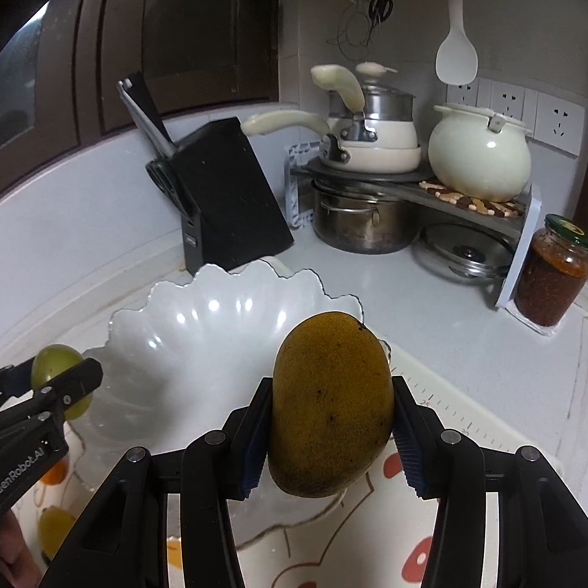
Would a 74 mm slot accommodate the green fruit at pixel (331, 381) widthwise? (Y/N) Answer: Y
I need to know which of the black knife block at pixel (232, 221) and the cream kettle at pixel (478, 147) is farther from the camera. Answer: black knife block
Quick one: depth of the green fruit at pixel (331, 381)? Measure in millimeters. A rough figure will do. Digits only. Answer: 94
